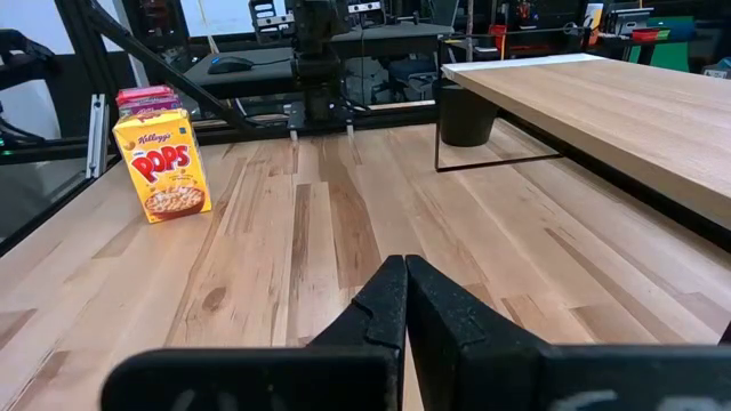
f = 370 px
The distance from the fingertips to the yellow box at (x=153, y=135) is 0.403 meters.
